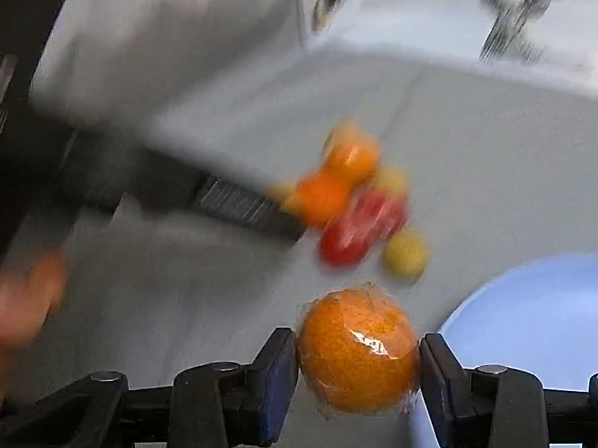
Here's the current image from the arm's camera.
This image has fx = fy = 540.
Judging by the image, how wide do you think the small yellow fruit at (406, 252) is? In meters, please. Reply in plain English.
Close to 0.027 m.

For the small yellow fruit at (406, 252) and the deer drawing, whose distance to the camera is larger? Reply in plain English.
That would be the deer drawing.

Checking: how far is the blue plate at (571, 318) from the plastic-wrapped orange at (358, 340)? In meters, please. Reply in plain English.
~0.195 m

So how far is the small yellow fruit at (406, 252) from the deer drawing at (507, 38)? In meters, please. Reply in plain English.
Somewhere around 0.372 m.

